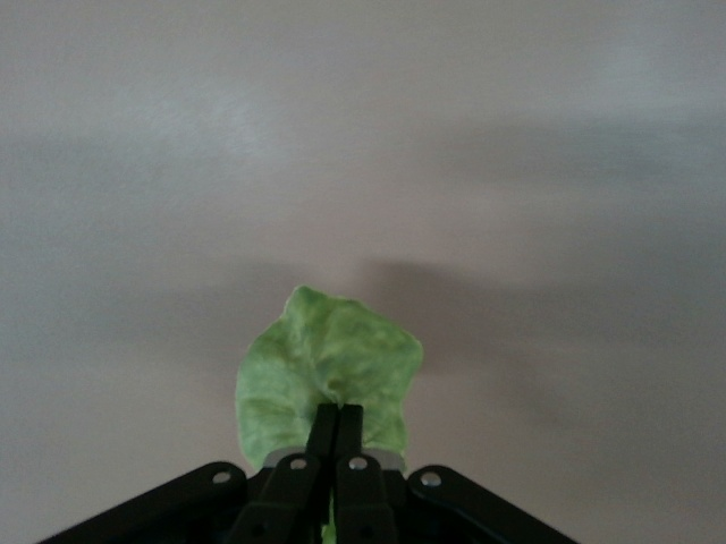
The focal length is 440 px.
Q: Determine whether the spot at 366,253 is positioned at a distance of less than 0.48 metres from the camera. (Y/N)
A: Y
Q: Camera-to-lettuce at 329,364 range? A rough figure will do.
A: 0.16 metres
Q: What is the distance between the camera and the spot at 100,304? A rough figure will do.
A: 0.29 metres
